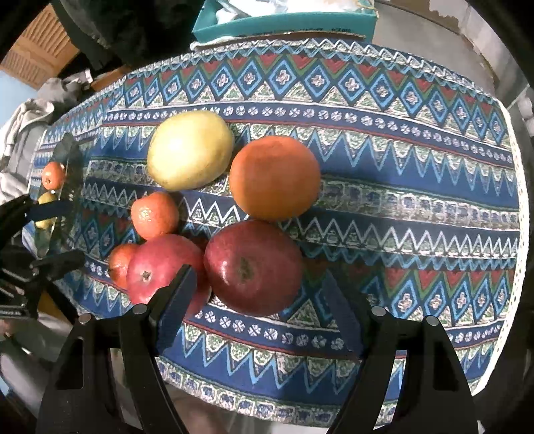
If the image were mirrored left-to-right, which side would the orange at (275, 174) be on relative to the big yellow-green fruit at (190, 151), right or left? -> left
For a vector drawn from the orange at (275, 174) to the big yellow-green fruit at (190, 151) in image coordinates, does its horizontal component point left or right? -> left
If fog creeps into the image from the top edge, which of the dull red apple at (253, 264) or the big yellow-green fruit at (190, 151) is swallowed first? -> the big yellow-green fruit
